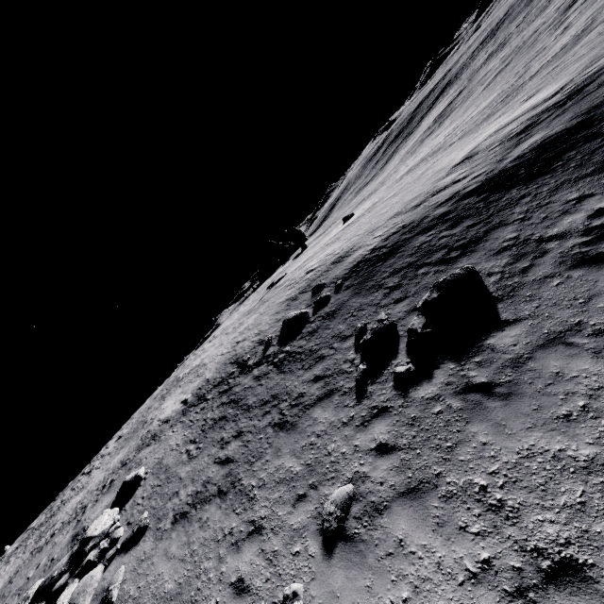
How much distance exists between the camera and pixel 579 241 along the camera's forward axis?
7.56m

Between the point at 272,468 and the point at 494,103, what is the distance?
102ft

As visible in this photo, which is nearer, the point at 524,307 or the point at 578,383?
the point at 578,383

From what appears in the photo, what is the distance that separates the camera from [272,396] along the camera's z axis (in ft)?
38.9

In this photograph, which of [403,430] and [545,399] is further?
[403,430]

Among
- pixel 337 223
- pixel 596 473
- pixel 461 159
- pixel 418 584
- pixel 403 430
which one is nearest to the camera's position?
pixel 596 473

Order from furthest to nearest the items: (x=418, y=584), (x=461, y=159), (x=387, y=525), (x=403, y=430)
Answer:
(x=461, y=159) → (x=403, y=430) → (x=387, y=525) → (x=418, y=584)

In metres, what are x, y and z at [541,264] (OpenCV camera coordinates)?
(6.23, -0.97, 7.87)

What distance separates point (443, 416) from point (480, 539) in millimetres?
2278

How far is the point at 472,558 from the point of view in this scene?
4449mm

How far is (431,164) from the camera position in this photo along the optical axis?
79.3 feet

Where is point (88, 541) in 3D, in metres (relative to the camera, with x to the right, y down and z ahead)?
(-7.57, 8.47, 10.70)

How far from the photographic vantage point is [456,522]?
4.93 metres

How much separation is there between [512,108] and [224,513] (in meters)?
26.5

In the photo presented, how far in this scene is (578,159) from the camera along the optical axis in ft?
33.0

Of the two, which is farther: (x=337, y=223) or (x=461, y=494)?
(x=337, y=223)

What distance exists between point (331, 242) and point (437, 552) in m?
26.5

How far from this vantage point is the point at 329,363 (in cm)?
1105

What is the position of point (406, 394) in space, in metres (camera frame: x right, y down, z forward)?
(2.63, 2.35, 7.63)

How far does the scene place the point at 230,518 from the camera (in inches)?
320

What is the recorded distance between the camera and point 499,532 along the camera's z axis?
4.48 m

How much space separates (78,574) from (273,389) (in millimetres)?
8421

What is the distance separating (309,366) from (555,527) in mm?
8372
